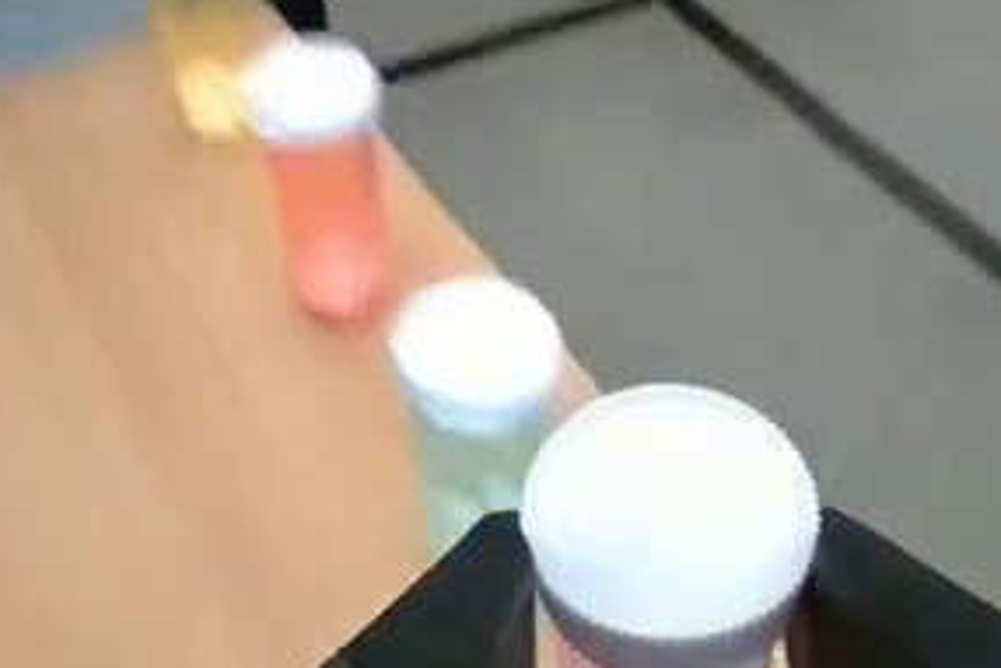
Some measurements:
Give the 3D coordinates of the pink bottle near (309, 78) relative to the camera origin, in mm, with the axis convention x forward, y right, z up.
(230, -48, 57)
